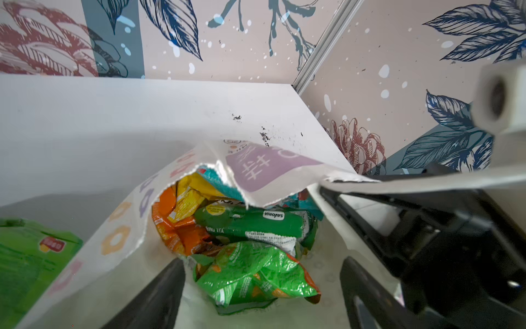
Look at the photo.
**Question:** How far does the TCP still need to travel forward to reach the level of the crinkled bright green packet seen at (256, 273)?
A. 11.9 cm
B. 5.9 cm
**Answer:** B.

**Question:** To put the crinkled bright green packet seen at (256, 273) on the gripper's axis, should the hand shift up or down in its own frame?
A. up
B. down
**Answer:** B.

